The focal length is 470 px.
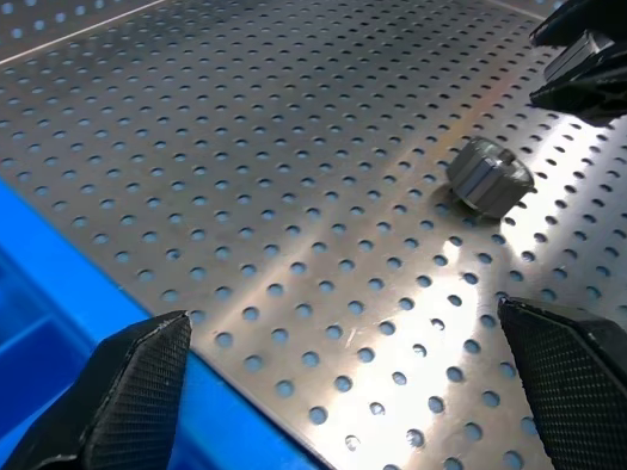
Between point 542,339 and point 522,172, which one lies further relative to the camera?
point 522,172

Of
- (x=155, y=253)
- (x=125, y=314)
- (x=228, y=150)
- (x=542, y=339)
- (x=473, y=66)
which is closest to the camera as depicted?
(x=542, y=339)

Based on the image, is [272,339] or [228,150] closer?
[272,339]

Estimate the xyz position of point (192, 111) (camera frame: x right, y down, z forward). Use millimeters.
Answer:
(-66, -68, 258)

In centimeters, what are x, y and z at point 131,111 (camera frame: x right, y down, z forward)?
(-9.8, -6.7, 25.3)

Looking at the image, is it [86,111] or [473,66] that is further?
[473,66]

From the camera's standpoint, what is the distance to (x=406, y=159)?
0.251m

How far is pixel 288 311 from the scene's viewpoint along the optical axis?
0.602ft

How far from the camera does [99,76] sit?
0.275m

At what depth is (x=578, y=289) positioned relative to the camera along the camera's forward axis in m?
0.210

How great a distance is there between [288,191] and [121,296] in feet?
0.402

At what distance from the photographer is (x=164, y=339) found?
0.295 feet

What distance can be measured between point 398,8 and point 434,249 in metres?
0.237

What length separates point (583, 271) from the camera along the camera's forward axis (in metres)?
0.217

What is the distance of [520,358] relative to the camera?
9.7cm

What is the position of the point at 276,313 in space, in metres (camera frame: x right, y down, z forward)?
(-0.014, 0.031, 0.182)

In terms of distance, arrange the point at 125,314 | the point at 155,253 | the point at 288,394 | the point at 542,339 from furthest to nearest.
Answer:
the point at 155,253 → the point at 288,394 → the point at 125,314 → the point at 542,339

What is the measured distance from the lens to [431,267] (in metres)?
0.207

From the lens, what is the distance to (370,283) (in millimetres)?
199

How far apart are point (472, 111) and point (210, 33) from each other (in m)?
0.176

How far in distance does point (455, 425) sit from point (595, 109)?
0.126 meters

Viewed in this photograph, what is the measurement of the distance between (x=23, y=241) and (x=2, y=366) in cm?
3.5

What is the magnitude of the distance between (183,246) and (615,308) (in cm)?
19.0
